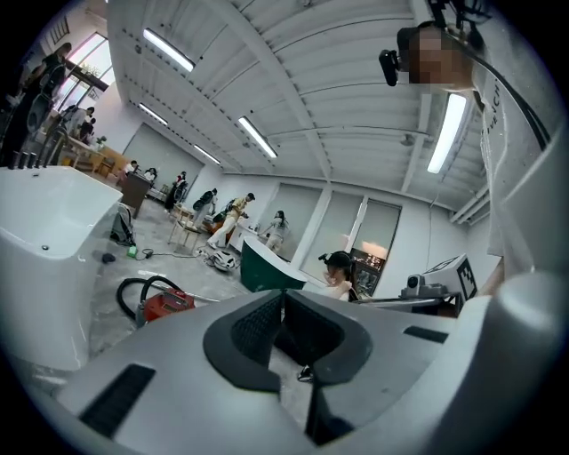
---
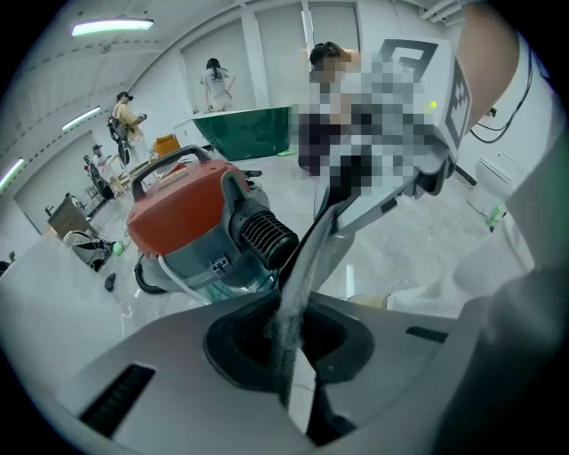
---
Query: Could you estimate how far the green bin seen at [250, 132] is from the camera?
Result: 1.26 m.
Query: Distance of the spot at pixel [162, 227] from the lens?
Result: 0.12 m.
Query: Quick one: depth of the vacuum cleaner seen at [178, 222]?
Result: 0.13 m.
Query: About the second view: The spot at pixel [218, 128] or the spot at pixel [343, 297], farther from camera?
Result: The spot at pixel [218, 128].
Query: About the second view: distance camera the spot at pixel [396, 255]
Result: 0.48 m.
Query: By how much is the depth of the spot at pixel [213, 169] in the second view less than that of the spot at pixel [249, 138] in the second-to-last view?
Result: 2.97 m.
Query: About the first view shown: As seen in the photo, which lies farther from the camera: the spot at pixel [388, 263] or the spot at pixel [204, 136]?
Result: The spot at pixel [204, 136].
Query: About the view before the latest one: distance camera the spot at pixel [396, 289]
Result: 1.90 m.
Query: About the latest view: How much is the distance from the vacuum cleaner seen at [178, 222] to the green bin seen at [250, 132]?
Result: 1.53 m.
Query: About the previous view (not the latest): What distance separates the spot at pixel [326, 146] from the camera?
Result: 2.41 m.
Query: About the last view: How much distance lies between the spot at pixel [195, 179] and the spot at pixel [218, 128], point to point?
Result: 1.59 m.
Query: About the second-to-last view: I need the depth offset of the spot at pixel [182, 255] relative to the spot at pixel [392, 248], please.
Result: -0.42 m.
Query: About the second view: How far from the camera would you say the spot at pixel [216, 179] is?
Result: 0.15 m.
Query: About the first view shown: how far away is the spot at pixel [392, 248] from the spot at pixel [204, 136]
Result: 6.14 m.
